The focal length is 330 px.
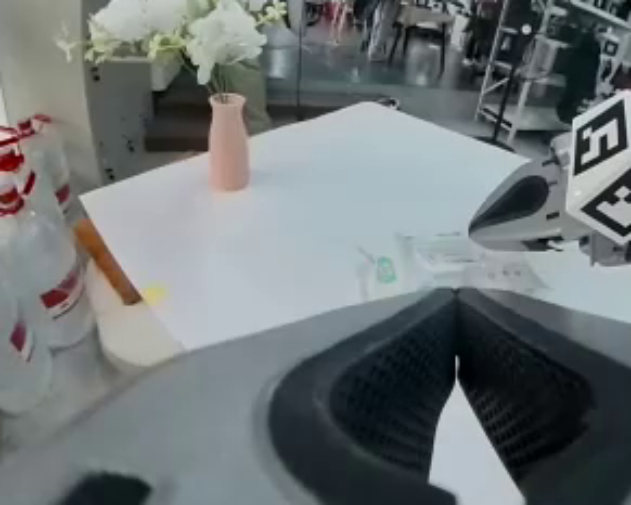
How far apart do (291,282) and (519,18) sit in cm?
319.7

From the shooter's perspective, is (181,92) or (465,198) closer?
(465,198)

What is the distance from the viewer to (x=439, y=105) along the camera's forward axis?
107.84 inches

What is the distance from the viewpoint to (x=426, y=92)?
293.1cm

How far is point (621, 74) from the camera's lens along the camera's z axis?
82.69 inches

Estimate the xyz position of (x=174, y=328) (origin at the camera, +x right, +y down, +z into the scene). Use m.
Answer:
(-0.134, 0.075, 0.343)

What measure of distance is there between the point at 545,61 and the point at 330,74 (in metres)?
2.16

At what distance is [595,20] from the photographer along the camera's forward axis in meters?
1.82

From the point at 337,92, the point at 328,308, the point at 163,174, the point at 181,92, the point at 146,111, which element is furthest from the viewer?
the point at 337,92

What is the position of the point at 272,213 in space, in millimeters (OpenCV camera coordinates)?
(-59, -51, 475)

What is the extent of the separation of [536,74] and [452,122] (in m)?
0.93

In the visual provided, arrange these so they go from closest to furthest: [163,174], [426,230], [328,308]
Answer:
[328,308], [426,230], [163,174]

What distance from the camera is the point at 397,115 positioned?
78.3 centimetres

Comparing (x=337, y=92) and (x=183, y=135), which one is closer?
(x=183, y=135)

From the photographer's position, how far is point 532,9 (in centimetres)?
188.4

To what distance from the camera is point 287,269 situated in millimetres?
401

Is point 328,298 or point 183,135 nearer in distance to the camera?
point 328,298

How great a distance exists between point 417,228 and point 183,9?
1.308ft

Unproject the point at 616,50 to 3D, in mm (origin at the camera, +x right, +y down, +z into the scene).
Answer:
(3069, -1937, 1963)

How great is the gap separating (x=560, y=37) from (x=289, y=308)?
10.776 ft

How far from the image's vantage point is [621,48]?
75.88 inches

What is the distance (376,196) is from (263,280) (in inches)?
8.81

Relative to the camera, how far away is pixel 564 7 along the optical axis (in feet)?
5.66
